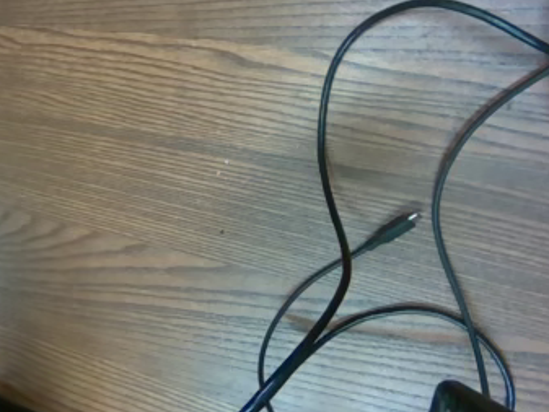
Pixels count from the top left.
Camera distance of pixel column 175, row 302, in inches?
About 16.9 inches from the camera.
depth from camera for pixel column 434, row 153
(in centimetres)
Estimated at 36.1 centimetres.
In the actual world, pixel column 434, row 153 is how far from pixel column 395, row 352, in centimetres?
14.2 centimetres
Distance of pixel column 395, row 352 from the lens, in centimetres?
Its depth is about 39.4 centimetres.
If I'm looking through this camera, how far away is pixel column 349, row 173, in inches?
About 14.8 inches from the camera.
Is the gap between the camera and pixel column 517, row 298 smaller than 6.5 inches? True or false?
False
